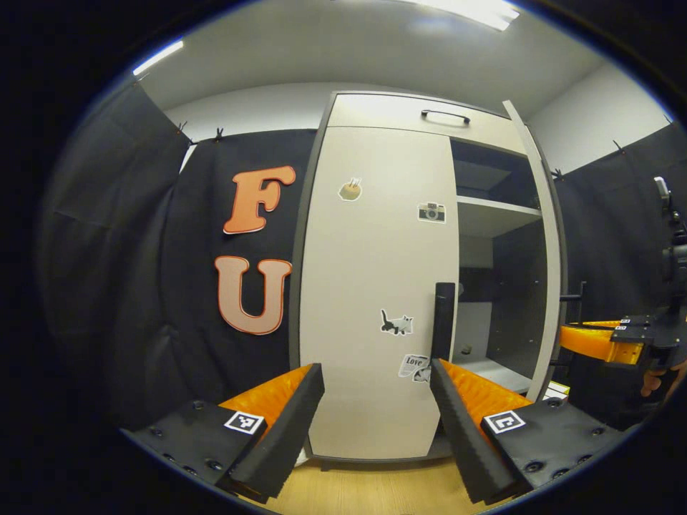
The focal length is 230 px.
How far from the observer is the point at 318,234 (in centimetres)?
37.4

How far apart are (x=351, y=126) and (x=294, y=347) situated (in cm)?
50.0

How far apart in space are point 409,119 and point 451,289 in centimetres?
42.0

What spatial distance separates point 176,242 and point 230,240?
0.892 ft

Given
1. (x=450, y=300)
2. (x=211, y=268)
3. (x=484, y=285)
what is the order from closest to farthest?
(x=450, y=300) → (x=484, y=285) → (x=211, y=268)

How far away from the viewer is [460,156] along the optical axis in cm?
46.2

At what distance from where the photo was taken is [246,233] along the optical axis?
83.1 cm

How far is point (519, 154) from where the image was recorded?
37.4 centimetres

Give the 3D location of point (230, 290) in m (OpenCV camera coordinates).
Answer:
(-0.439, 0.141, 0.803)

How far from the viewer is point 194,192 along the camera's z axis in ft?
2.720

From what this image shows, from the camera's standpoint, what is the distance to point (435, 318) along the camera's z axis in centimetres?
29.9

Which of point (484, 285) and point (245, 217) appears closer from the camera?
point (484, 285)

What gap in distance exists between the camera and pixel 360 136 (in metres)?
0.407

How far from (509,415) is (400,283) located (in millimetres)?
296

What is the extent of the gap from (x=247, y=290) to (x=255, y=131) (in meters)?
0.841

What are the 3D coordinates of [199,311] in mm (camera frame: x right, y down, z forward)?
(-602, 243, 786)

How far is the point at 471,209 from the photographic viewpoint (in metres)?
0.399

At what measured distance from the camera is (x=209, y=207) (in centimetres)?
83.6

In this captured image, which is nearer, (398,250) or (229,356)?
(398,250)

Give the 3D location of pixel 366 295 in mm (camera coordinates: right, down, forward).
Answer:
(35, 67, 348)

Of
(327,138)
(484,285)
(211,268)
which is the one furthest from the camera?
(211,268)

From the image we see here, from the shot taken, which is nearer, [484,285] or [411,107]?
[411,107]

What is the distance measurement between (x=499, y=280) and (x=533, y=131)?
1.687ft
